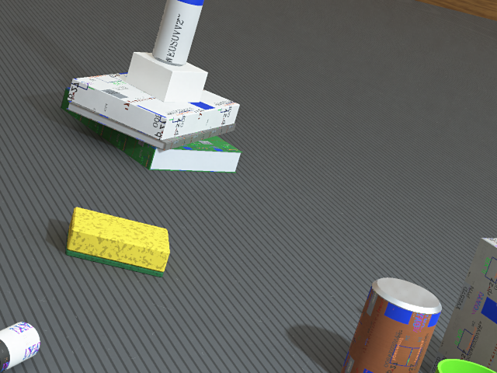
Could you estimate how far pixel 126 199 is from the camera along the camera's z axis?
1.56 m

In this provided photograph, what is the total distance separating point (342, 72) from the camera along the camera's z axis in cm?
288.0

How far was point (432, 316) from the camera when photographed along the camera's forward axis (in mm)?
1181

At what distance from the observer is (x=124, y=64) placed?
89.85 inches

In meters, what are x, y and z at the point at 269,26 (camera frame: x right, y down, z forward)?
(0.055, -0.428, 3.200)

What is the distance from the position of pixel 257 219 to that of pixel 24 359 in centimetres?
63.4

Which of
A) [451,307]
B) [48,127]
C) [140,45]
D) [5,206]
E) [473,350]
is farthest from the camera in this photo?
[140,45]

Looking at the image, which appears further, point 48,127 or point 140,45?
point 140,45

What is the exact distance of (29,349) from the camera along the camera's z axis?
1048mm

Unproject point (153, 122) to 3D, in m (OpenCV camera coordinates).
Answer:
(-0.135, -0.091, 1.691)

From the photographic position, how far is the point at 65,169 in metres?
1.59

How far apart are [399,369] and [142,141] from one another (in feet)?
2.12

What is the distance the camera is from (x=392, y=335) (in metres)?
1.18

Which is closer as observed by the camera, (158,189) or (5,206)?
(5,206)

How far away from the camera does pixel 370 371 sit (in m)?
1.19

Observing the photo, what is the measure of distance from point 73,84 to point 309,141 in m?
0.55

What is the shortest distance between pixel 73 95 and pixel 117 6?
112.2cm
